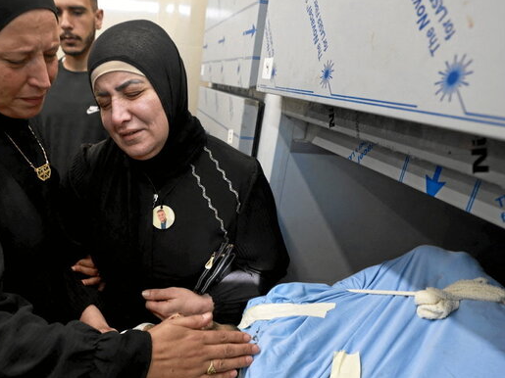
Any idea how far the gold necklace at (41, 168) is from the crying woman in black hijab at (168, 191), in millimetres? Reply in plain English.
Between the gold necklace at (41, 168) and the crying woman in black hijab at (168, 191), the distance is 279 mm.
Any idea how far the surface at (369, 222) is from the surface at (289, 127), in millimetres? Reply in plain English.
Between the surface at (369, 222) and the surface at (289, 127), the distance is 336 mm.
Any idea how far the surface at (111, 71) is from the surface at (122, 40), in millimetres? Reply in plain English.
Between the surface at (111, 71) and the surface at (122, 40), the distance is 73 mm.
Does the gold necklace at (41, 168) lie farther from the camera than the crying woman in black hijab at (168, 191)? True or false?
false
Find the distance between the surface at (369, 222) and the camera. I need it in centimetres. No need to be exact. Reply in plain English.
In this image, the depth of the surface at (369, 222) is roughly 115 cm.
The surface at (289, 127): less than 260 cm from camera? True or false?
true
